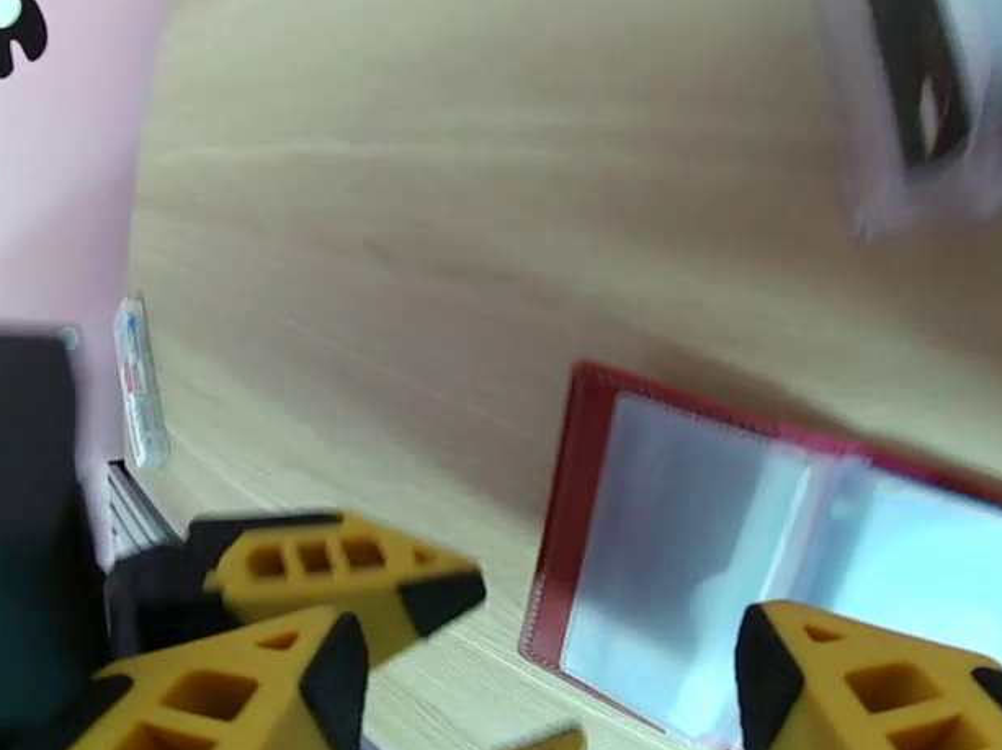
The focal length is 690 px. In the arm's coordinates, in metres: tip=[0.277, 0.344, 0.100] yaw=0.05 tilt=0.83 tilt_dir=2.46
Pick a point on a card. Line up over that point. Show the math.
Card: pixel (903, 0)
Spot straight below the gripper: (775, 509)
Offset right in the picture ~ 0.044 m
Offset up in the picture ~ 0.109 m
Picture right, in the arm's axes = (cos(yaw), sin(yaw)) = (cos(0.05), sin(0.05)) = (0.999, 0.050)
Picture up, in the arm's axes = (-sin(yaw), cos(yaw)) = (-0.050, 0.999)
Move = offset right * picture right + offset up * picture up = 0.044 * (0.999, 0.050) + 0.109 * (-0.050, 0.999) = (0.039, 0.111) m
Goal = tip + move = (0.277, 0.344) + (0.039, 0.111) = (0.316, 0.455) m
Length of the move = sqrt(0.039**2 + 0.111**2) = 0.118 m
Lined up before moving (within 0.02 m)? 0.118 >= 0.02, so no
